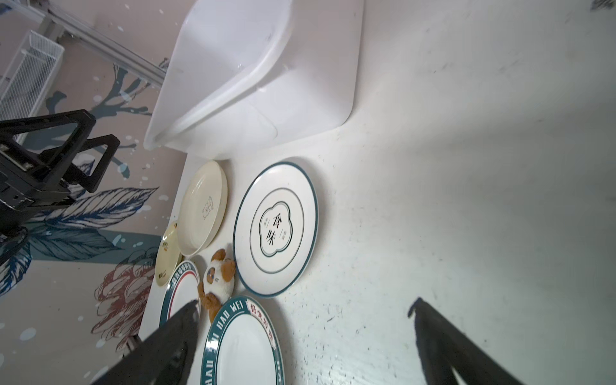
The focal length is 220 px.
Using the camera axes x right, y down, z forward, what are the x, y, z coordinates of the brown-and-white plush toy in centimeters?
(-13.7, 13.0, 33.6)
